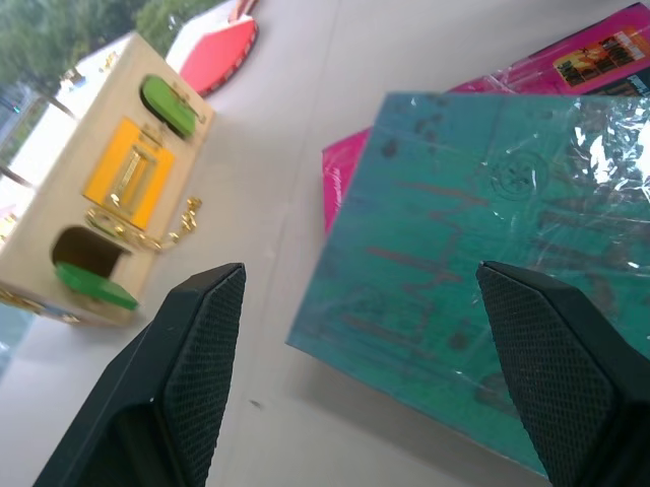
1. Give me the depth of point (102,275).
35.4 cm.
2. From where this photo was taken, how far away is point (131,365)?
6.2 cm.
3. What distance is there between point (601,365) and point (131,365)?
7.2 cm.
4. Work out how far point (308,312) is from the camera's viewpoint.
21.1 cm.
